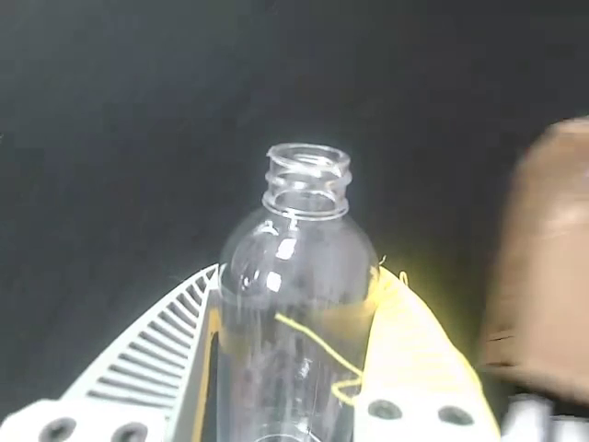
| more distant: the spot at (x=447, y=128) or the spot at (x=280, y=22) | The spot at (x=280, y=22) |
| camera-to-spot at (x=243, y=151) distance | 332 mm |
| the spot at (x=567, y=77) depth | 334 mm |
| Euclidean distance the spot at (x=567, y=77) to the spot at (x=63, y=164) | 410 mm |
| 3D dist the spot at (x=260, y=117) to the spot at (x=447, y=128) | 147 mm |
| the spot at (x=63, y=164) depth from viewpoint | 341 mm |
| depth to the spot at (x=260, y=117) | 342 mm |
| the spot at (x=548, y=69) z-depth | 338 mm |
